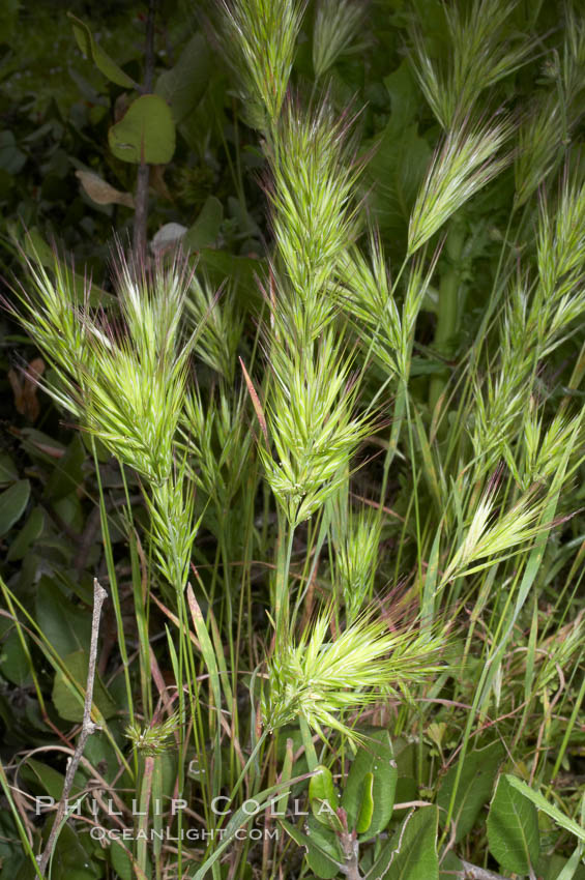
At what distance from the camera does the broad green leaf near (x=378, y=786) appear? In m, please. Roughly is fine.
Somewhere near 0.49 m.
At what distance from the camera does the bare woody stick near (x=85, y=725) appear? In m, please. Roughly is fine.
Somewhere near 0.42 m.
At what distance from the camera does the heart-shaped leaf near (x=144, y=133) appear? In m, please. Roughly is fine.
Somewhere near 0.64 m.
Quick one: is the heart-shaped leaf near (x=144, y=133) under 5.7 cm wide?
Yes.
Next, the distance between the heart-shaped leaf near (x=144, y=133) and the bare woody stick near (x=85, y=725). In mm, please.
I'd say 332 mm.
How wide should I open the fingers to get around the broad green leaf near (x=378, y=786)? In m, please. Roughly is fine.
Around 0.02 m across.
